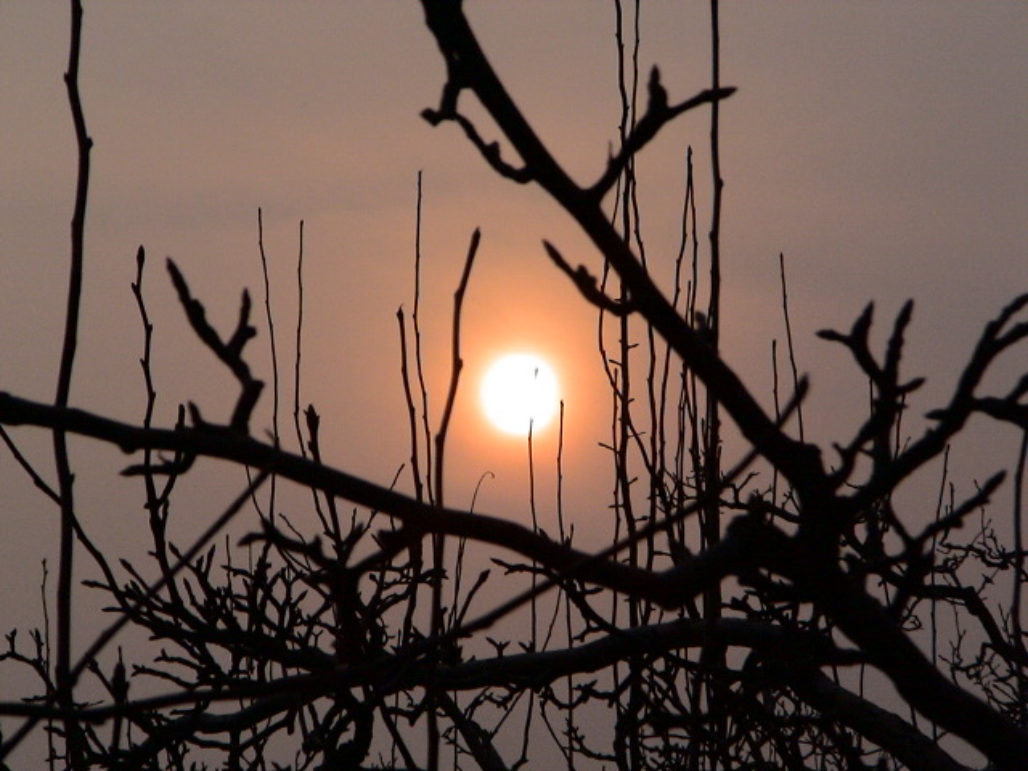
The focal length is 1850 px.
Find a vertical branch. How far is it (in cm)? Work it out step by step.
Location: (418, 349)
Endpoints: (418, 172), (431, 500)
Apparent size = sqrt((431 - 418)**2 + (500 - 172)**2) = 328 px
Real size ~ 45.0 cm
Distance = focal length * real size / apparent size = 1850 * 45.0 / 328 = 253.8 cm
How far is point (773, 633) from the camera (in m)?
2.354
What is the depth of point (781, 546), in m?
1.625
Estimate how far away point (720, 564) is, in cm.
159.0
